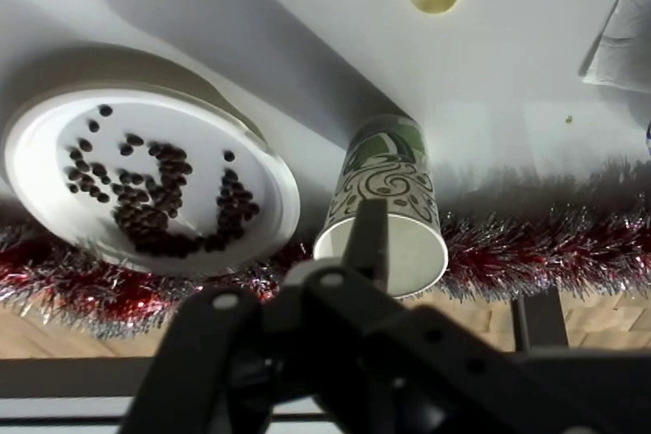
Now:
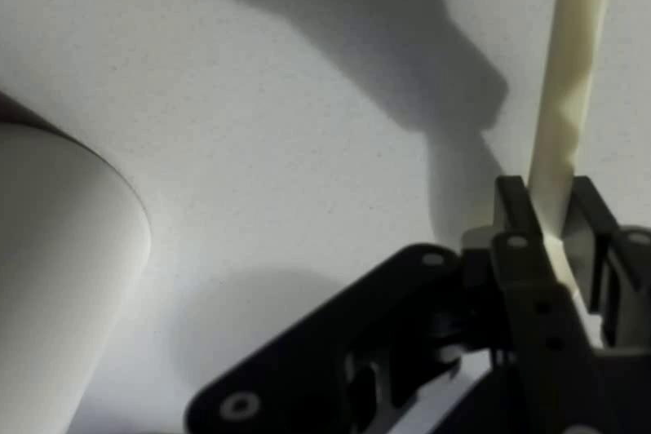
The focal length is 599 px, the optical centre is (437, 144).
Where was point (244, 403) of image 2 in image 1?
on the gripper
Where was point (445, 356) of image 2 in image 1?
on the gripper
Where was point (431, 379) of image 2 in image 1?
on the gripper
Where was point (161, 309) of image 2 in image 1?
out of view
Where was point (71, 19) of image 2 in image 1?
out of view
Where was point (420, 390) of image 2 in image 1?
on the gripper
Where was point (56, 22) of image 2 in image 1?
out of view
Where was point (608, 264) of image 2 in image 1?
on the gripper
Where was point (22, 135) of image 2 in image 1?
out of view
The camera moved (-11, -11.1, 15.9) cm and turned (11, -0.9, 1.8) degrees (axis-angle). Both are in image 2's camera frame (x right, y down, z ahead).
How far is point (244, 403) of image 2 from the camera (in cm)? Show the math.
Same point in image 1: it moves with the camera, so can't triangulate
Depth by eye ≈ 8.4 cm
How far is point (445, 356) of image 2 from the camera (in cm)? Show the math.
Same point in image 1: it moves with the camera, so can't triangulate
Depth by eye ≈ 12.3 cm
